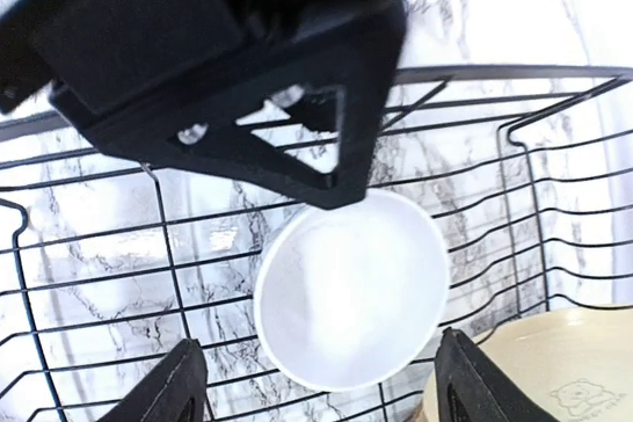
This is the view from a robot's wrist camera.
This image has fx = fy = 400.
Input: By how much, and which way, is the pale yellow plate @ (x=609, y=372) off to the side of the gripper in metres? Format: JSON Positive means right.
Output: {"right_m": 0.185}
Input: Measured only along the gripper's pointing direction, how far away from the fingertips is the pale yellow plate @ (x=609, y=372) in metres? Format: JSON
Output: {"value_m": 0.037}
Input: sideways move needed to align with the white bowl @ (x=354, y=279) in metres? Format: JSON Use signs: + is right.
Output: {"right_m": 0.023}
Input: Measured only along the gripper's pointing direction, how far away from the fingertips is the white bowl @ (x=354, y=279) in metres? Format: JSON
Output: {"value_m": 0.119}
